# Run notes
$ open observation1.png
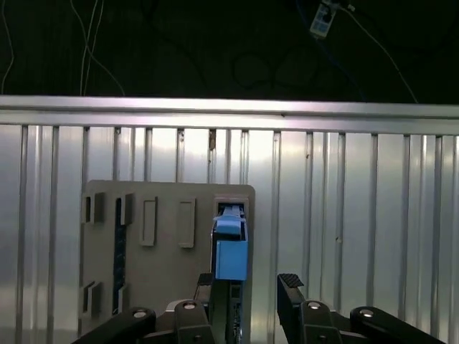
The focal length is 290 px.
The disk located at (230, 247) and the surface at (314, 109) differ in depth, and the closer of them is the disk located at (230, 247).
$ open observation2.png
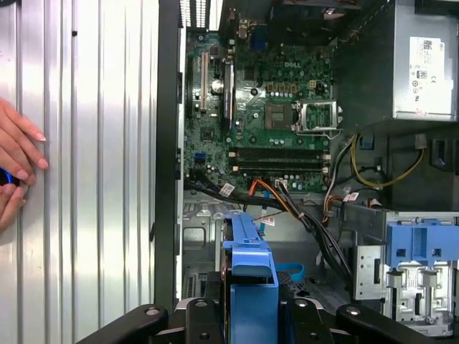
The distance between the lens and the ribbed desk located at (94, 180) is 444mm.
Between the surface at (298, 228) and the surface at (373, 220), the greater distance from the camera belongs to the surface at (298, 228).
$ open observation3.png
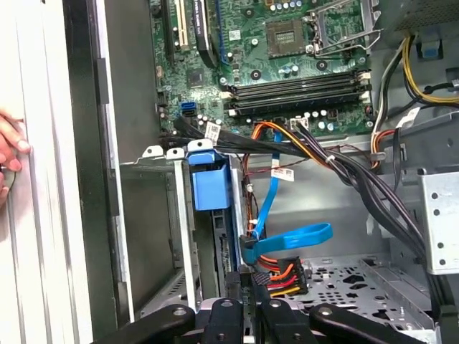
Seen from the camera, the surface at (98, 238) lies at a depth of 187mm.
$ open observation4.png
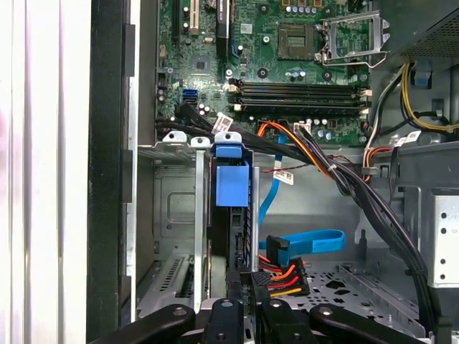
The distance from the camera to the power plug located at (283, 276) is 186mm.
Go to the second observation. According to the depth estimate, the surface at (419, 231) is 316mm from the camera.
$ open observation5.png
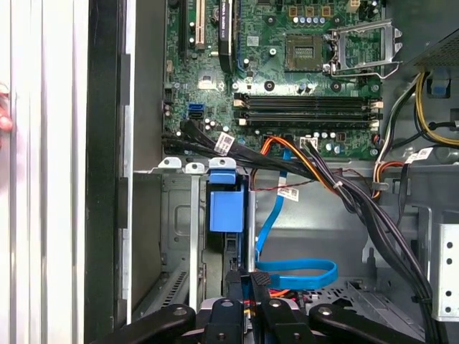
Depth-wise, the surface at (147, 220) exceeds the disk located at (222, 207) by 94mm.
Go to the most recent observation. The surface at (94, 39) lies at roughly 171mm from the camera.
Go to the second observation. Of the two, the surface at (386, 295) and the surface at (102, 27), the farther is the surface at (102, 27).
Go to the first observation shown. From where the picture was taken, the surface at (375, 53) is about 1141mm away.
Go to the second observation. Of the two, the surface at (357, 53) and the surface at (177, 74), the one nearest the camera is the surface at (177, 74).
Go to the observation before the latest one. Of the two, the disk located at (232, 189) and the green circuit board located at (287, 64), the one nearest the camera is the disk.
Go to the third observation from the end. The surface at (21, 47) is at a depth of 396mm.
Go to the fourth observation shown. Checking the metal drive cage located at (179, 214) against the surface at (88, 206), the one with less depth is the surface at (88, 206).
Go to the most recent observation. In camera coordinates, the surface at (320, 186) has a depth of 342mm.
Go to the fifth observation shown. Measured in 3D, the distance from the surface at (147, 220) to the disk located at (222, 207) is 123mm.
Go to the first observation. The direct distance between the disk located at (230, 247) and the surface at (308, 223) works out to 186mm.
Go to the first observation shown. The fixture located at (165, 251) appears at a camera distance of 341mm.
